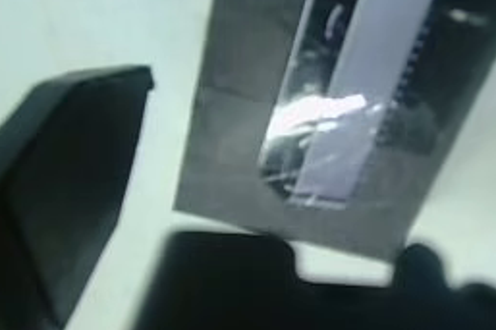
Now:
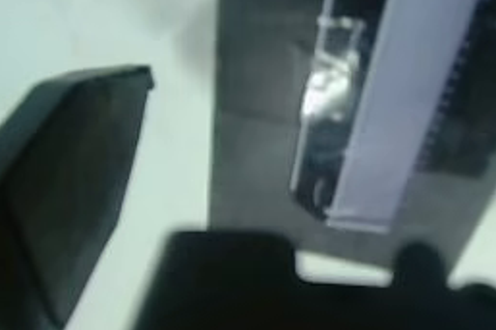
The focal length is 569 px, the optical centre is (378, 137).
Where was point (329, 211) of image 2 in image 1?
[292, 188]
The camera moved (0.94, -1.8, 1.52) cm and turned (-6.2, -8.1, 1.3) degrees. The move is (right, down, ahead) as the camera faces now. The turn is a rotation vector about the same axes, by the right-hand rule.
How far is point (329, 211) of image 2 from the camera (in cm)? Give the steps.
Same point in image 1: (292, 188)
Lens distortion: small
Without the rotation = (292, 188) rotated by (6.2, 8.1, -1.3) degrees = (374, 127)
Parallax in y = 127 - 211 = -84 px
Pixels from centre = 127 - 137 = -10 px
Depth = (focal length * move down - pixels from centre * move ahead) / parallax = (569 * (-1.8) - (-10) * 1.52) / (-84) = (-1024.2 - (-15.2)) / (-84) = -1009 / (-84) = 12.0 cm
